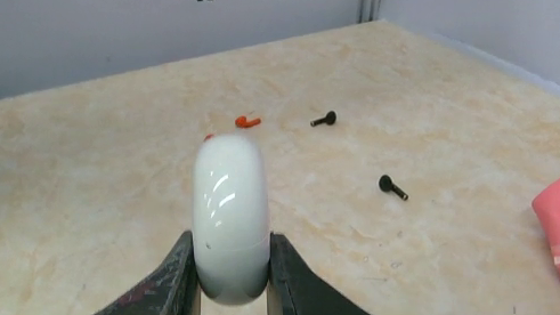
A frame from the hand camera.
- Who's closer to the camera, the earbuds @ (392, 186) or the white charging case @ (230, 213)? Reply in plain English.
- The closer one is the white charging case.
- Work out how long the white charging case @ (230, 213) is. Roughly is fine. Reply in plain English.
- Looks like 0.05 m.
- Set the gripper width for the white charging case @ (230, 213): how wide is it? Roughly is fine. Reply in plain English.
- Looks like 0.02 m.
